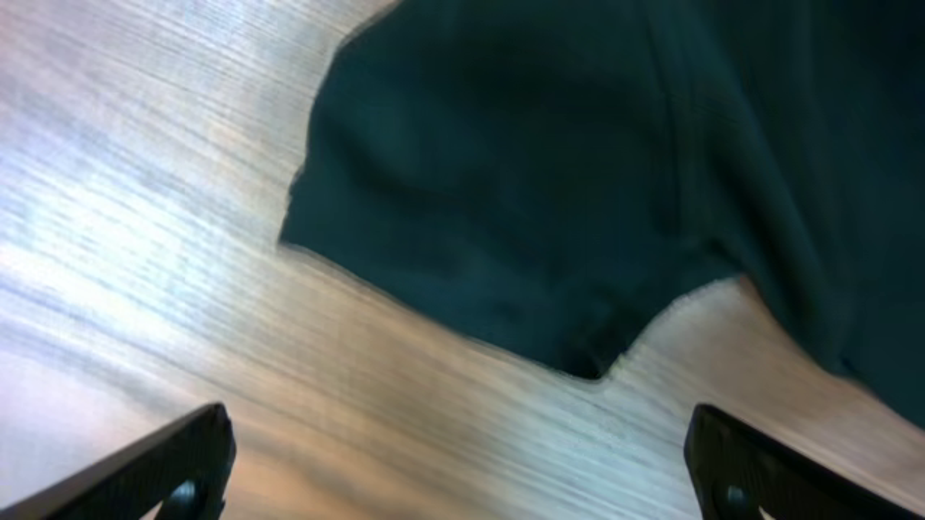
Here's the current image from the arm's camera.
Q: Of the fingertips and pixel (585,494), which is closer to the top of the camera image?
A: The fingertips are nearer the top of the camera image than pixel (585,494).
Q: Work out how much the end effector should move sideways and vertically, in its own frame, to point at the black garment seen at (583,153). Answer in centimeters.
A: Move the gripper 4.4cm to the right and 3.2cm up.
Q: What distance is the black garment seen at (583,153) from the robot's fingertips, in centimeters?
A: I estimate 11.3cm.
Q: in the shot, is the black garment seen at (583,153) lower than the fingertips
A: No.
